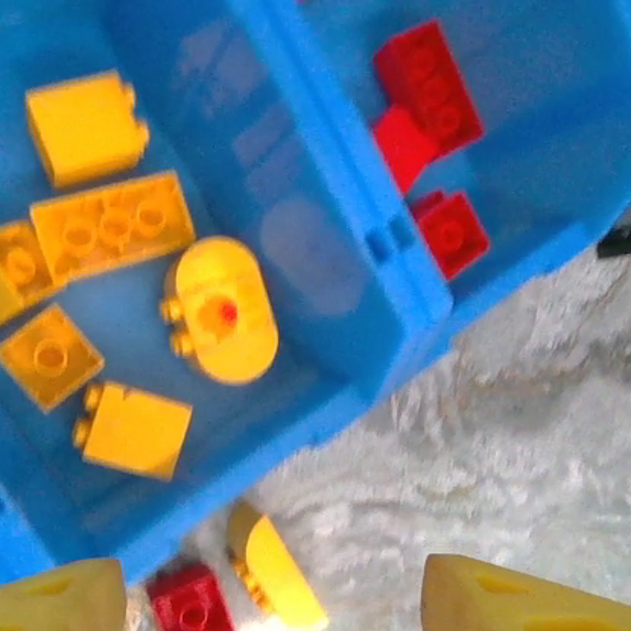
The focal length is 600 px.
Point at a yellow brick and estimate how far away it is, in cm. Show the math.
Location: (111, 225)
Edge pixels: (39, 247), (186, 205)
Size in pixels = sqrt((186 - 39)^2 + (247 - 205)^2) = 153 px
True size ≈ 6.5 cm
Distance from the camera = focal length * true size / size in pixels = 600 * 6.5 / 153 = 25.5 cm
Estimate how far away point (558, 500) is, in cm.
37.1
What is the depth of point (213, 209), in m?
0.28
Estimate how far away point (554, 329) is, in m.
0.37
